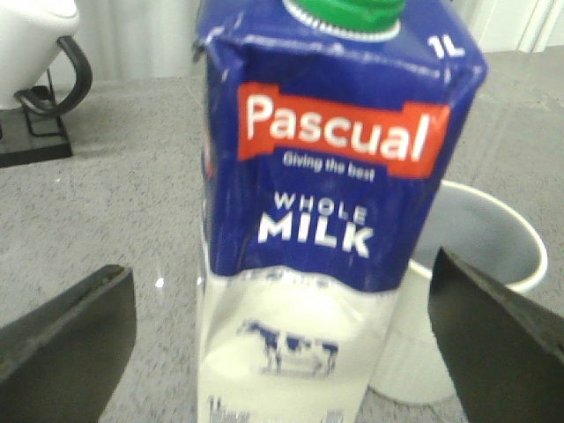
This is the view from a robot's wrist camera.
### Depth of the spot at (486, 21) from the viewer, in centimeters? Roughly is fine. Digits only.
81

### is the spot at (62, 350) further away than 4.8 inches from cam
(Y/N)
N

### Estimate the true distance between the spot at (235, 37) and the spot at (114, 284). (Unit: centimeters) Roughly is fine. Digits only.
6

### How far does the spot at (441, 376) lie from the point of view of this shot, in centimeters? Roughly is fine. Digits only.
22

